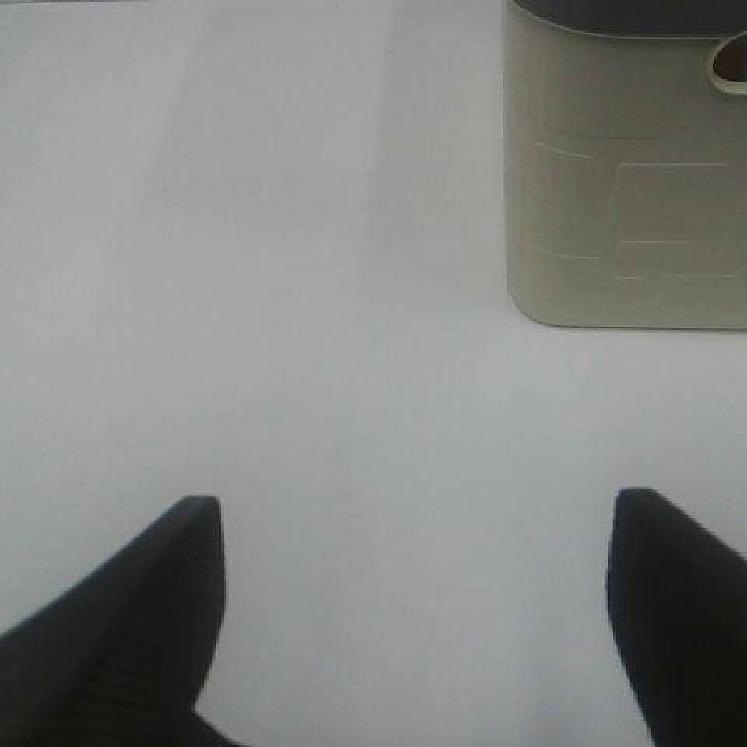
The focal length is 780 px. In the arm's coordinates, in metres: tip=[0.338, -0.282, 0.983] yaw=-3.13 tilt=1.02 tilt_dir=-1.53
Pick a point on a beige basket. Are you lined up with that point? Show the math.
Beige basket: pixel (707, 187)
Going straight down, the gripper lands: below the picture
Gap right in the picture ≈ 0.130 m
Gap up in the picture ≈ 0.216 m
Picture right, in the arm's axes = (cos(yaw), sin(yaw)) = (cos(-3.13), sin(-3.13)) = (-1.000, -0.012)
Picture up, in the arm's axes = (-sin(yaw), cos(yaw)) = (0.012, -1.000)
Move = gap right * picture right + gap up * picture up = 0.130 * (-1.000, -0.012) + 0.216 * (0.012, -1.000) = (-0.127, -0.218) m
Target = tip + move = (0.338, -0.282) + (-0.127, -0.218) = (0.211, -0.500) m
Distance to move = sqrt((-0.127)^2 + (-0.218)^2) = 0.252 m
Lined up (within 0.02 m)? 0.252 >= 0.02, so no
